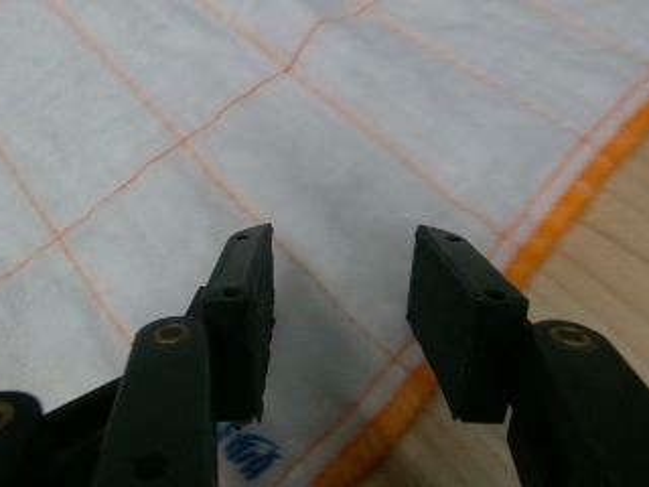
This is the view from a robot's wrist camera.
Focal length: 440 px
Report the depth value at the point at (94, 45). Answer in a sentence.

The camera sees the point at (94, 45) at a depth of 15.4cm.

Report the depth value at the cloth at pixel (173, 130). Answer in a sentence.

The camera sees the cloth at pixel (173, 130) at a depth of 14.0cm.

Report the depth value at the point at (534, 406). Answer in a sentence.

The camera sees the point at (534, 406) at a depth of 6.8cm.

